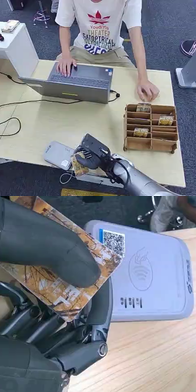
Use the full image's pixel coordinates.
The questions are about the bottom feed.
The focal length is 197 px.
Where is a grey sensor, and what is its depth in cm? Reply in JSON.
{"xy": [154, 273], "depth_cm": 18.0}
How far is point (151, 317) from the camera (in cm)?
18.0
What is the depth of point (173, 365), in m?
0.22
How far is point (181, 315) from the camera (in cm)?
19.3
